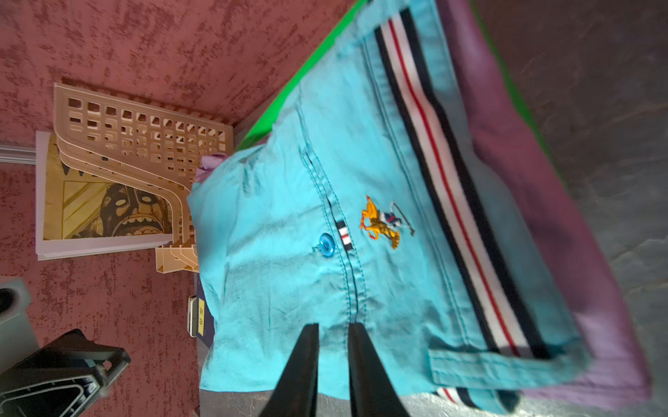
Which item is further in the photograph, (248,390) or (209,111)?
(209,111)

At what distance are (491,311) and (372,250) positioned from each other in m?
0.067

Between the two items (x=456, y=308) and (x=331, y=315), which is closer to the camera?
(x=456, y=308)

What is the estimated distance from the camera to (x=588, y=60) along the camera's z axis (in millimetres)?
172

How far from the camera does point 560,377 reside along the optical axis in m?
0.096

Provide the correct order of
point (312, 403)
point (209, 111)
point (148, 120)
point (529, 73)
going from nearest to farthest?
point (312, 403)
point (529, 73)
point (148, 120)
point (209, 111)

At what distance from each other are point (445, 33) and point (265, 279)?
0.225 m

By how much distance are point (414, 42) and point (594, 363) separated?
15.6cm

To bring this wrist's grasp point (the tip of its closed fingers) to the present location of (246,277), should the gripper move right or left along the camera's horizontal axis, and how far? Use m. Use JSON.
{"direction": "left", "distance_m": 0.091}

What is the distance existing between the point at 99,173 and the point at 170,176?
193mm

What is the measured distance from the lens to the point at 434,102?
12.1 cm

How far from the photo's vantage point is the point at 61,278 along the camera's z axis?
23.00 inches

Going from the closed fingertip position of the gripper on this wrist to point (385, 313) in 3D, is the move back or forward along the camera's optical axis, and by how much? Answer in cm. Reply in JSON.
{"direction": "forward", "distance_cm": 4.7}

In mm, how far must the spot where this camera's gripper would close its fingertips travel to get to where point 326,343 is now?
85

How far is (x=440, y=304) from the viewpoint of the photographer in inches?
4.79

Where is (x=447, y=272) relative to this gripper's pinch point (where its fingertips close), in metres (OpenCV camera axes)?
(0.059, -0.019, 0.024)

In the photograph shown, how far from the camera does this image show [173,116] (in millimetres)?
474

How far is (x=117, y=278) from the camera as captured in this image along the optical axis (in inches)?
26.05

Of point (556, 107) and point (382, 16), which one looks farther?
point (556, 107)

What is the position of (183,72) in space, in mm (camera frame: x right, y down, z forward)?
(-247, -211, 395)

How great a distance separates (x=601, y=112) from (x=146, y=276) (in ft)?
3.164

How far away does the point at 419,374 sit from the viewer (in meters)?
0.125

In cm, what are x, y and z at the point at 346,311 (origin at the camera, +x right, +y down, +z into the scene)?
(1.2, 6.8, 16.1)

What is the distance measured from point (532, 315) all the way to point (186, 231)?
2.088 ft

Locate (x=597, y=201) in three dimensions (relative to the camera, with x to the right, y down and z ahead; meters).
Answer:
(0.194, -0.003, 0.169)

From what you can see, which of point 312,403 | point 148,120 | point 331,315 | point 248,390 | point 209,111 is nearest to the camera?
point 312,403

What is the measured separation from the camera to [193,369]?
77.3 centimetres
